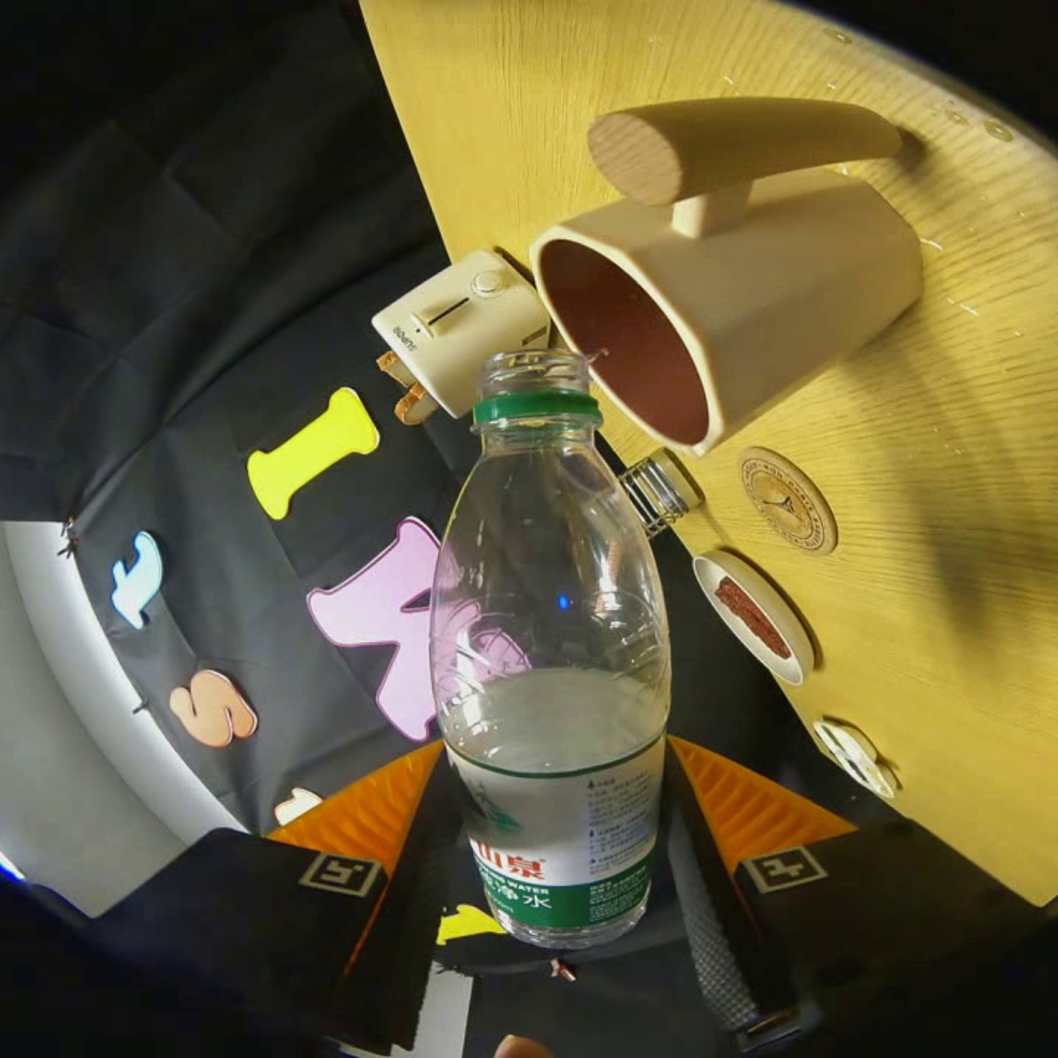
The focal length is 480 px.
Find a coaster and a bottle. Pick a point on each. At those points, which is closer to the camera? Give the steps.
Coaster: at (788, 501), depth ≈ 34.3 cm
Bottle: at (550, 647), depth ≈ 10.0 cm
Comparison: 10.0 < 34.3
Closer: bottle
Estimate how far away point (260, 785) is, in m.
0.803
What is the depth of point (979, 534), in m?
0.184
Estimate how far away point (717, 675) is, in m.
0.752
